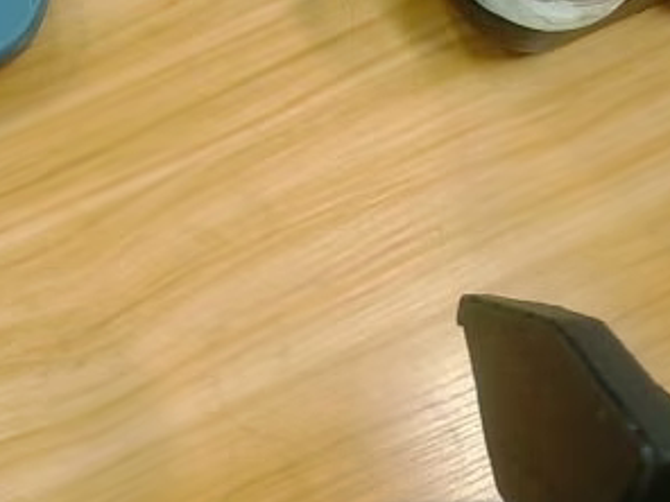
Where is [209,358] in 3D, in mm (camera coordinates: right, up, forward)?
(-44, -38, 238)

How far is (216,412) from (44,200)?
4.02 inches

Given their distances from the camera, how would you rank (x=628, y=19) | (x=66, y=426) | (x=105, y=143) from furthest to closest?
(x=628, y=19) > (x=105, y=143) > (x=66, y=426)

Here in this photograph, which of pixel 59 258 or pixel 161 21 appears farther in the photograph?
pixel 161 21

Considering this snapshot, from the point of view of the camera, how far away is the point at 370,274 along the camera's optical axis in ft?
0.845

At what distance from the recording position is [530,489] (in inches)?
4.01

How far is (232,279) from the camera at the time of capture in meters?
0.248

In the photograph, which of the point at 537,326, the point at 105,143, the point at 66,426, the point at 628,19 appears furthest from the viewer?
the point at 628,19

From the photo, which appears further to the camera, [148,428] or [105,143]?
[105,143]

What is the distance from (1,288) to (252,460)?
112mm

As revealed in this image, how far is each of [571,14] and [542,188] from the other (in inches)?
2.27

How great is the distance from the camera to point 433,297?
0.850ft

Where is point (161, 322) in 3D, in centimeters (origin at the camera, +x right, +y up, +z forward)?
(-6.2, -2.5, 23.8)

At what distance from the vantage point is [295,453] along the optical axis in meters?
0.233

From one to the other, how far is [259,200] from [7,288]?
0.099 m

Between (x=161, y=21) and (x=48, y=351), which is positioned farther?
(x=161, y=21)

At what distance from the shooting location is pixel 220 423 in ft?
0.760

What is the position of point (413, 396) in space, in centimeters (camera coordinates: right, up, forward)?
(2.9, -5.3, 24.7)

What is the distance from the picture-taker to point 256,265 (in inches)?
9.88

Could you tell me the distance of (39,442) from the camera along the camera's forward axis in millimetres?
218

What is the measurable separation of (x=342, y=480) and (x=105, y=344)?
0.099 metres

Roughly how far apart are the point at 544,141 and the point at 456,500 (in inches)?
5.47

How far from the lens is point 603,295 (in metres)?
0.270
